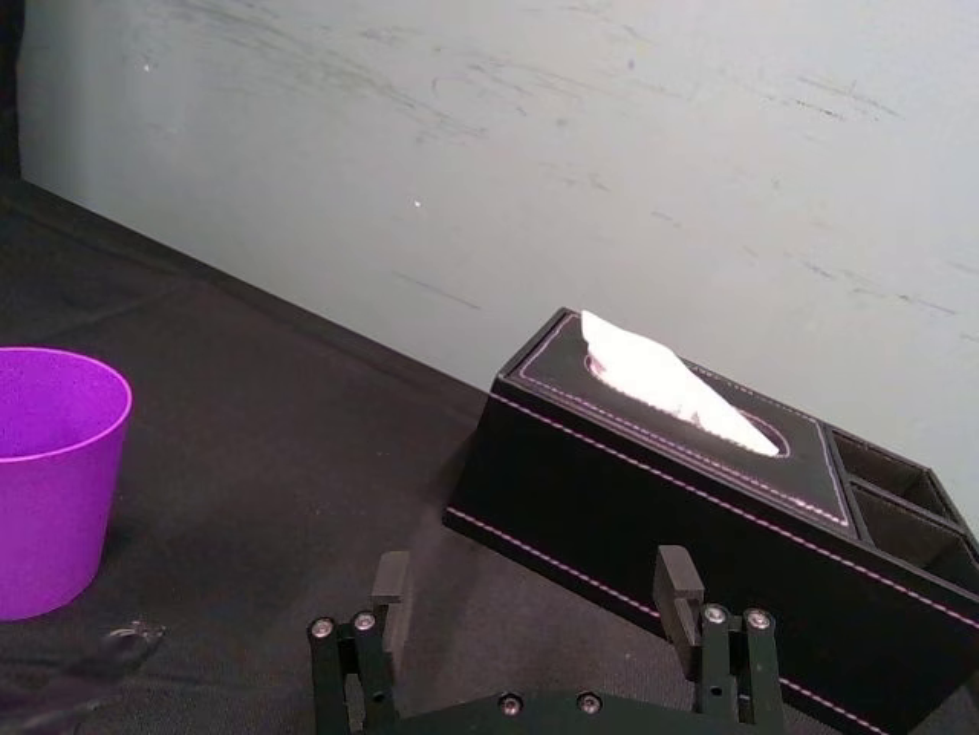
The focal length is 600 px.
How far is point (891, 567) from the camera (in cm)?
24.5
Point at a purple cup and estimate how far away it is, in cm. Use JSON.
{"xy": [54, 473], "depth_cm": 17.8}
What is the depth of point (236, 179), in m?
0.76
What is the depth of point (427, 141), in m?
0.66
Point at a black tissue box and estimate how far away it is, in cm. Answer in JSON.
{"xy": [689, 490], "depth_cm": 26.4}
